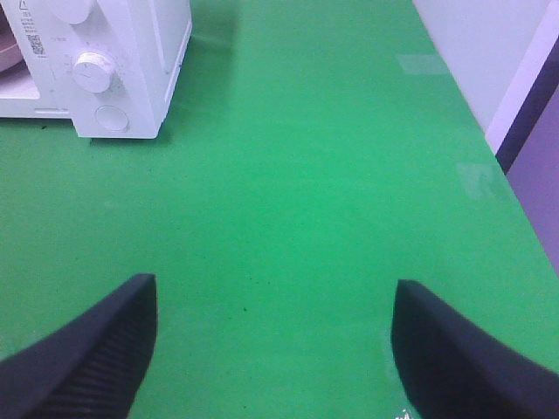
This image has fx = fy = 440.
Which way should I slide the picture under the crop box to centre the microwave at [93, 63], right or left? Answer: right
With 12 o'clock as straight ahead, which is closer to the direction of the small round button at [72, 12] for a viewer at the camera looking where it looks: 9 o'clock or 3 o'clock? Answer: 9 o'clock
